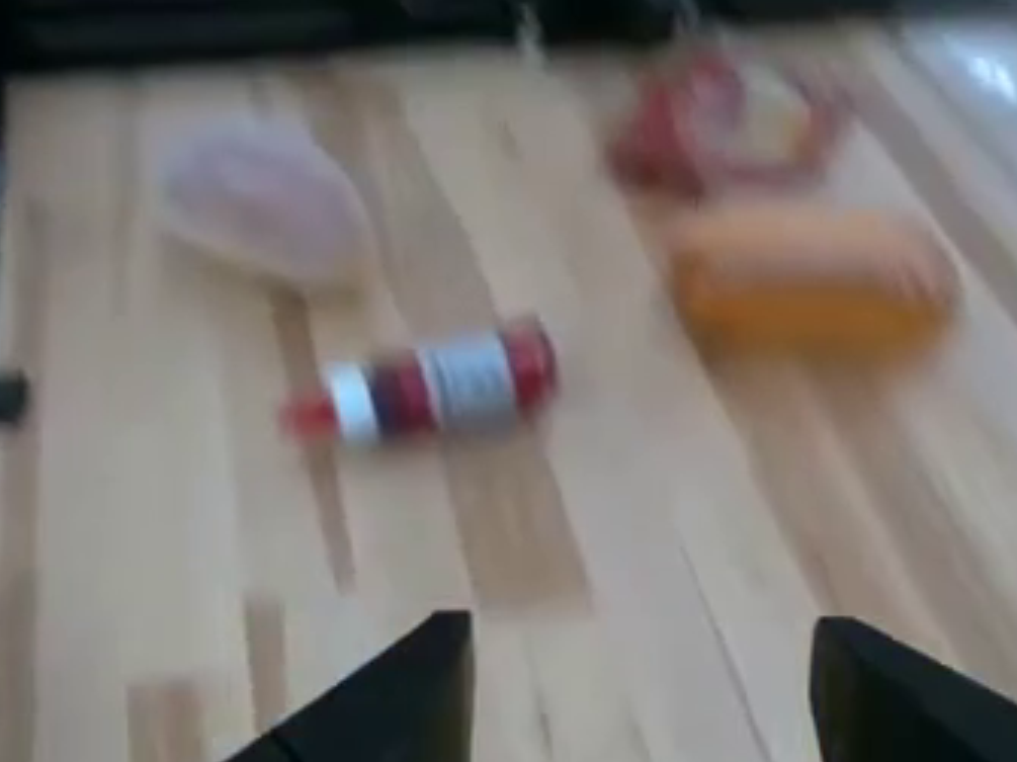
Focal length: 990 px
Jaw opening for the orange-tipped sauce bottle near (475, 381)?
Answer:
3.6 cm
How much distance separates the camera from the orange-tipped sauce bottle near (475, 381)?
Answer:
41.8 cm
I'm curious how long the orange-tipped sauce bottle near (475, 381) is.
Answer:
11.8 cm
